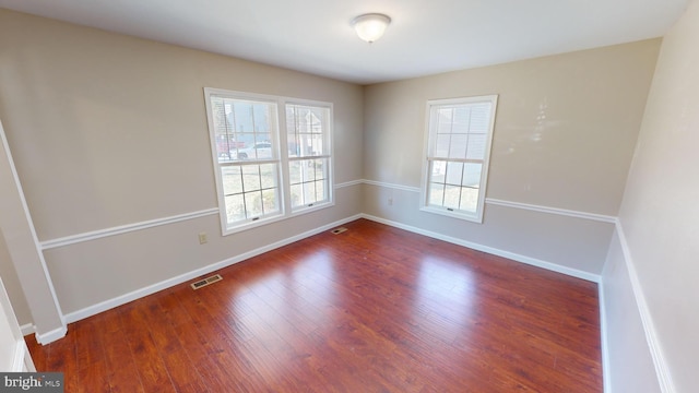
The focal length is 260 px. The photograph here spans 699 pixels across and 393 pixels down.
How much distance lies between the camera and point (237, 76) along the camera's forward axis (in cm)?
281

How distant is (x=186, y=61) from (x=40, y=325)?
2.44 metres

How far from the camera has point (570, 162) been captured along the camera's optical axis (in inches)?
105

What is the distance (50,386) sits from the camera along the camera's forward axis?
48.5 inches

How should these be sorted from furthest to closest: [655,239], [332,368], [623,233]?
[623,233]
[332,368]
[655,239]

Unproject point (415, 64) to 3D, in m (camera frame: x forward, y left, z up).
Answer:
(3.03, -0.78, 1.55)

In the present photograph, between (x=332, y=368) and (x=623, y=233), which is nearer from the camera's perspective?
(x=332, y=368)

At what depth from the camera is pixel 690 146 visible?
1079mm

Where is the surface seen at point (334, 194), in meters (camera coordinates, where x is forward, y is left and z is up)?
(4.25, 0.24, 0.03)

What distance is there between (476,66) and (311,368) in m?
3.49

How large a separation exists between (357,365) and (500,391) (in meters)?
0.90

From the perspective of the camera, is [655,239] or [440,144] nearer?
[655,239]

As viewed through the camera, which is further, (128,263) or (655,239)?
(128,263)

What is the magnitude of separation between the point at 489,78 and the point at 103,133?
389 cm

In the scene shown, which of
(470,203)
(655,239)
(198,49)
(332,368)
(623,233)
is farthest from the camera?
(470,203)

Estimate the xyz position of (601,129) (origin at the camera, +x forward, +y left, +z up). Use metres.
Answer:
(2.47, -2.42, 0.65)

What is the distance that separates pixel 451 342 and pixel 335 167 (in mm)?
2898

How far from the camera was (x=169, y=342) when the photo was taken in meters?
1.95

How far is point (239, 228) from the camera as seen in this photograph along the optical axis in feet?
10.2

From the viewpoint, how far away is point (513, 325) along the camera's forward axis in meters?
2.13

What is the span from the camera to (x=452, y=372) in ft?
5.62

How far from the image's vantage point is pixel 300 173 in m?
3.81

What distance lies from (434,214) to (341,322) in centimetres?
231
